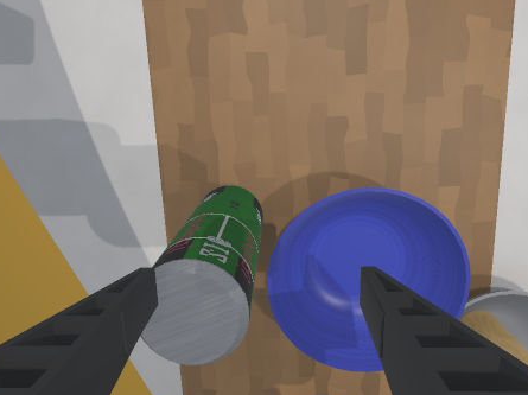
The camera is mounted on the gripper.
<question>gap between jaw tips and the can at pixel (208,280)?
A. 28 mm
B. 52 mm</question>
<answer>A</answer>
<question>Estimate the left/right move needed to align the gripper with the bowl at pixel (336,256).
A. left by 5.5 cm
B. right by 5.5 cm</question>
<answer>B</answer>
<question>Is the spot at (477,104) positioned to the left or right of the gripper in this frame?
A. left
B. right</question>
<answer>B</answer>
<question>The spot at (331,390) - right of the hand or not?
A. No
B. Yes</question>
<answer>B</answer>
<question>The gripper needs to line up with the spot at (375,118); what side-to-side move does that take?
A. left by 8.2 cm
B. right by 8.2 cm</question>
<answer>B</answer>
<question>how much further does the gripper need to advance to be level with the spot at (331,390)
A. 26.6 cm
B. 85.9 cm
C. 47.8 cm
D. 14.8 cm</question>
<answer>D</answer>
